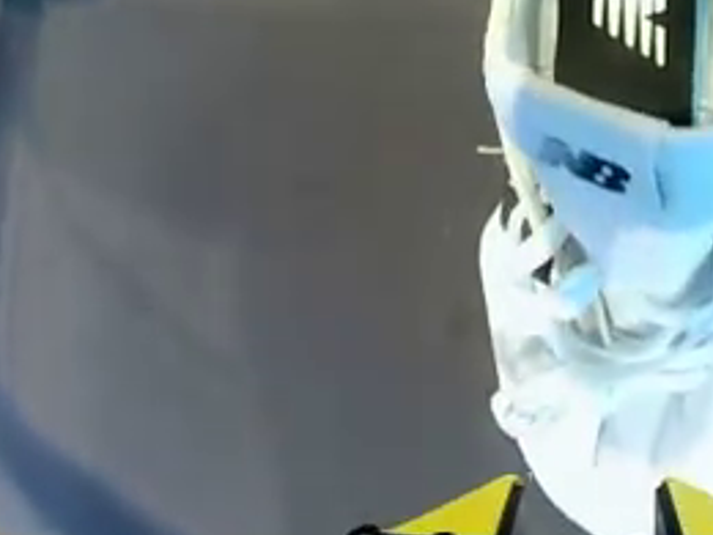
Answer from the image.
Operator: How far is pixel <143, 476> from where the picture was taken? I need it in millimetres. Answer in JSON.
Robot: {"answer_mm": 374}
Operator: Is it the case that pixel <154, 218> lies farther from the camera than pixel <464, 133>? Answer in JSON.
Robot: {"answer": true}
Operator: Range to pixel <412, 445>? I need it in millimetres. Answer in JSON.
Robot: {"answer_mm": 281}
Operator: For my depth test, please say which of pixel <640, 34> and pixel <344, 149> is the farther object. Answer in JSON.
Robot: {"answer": "pixel <344, 149>"}
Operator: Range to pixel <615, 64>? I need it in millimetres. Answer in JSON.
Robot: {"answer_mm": 187}
